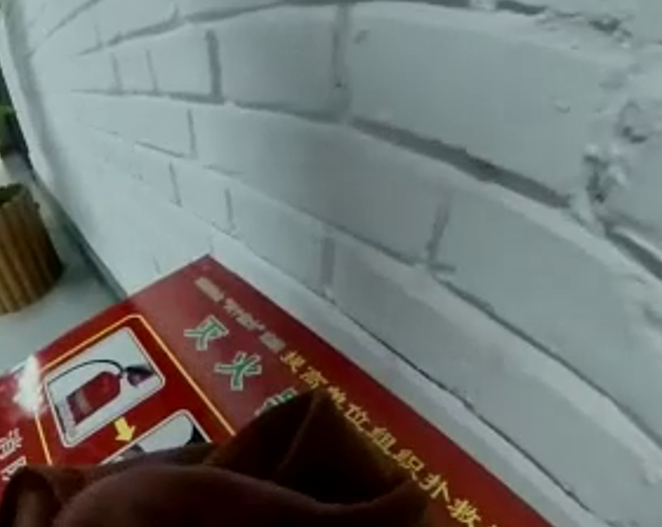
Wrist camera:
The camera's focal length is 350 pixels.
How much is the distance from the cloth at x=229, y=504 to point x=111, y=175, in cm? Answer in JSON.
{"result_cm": 63.5}
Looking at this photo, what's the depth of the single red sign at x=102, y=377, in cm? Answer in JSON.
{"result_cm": 15.2}
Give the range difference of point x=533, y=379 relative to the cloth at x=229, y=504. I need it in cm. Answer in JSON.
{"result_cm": 8.1}
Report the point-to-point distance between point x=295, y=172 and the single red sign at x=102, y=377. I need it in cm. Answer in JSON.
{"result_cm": 16.7}
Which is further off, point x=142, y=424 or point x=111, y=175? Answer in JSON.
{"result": "point x=111, y=175"}
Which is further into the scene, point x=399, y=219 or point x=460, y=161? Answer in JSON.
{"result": "point x=399, y=219"}
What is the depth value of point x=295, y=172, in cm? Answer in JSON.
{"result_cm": 23.5}
